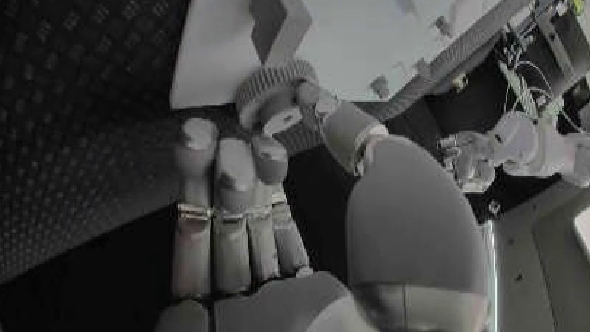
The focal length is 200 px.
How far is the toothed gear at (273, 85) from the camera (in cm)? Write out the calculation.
Physical size ≈ 5.0 cm
Edge pixels: (237, 111), (307, 63)
Apparent size = √((307 - 237)² + (111 - 63)²) = 85 px
Distance = focal length · physical size / apparent size = 200 · 5.0 / 85 = 11.8 cm
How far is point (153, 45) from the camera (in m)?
0.061
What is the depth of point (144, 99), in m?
0.078
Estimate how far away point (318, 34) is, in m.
0.112
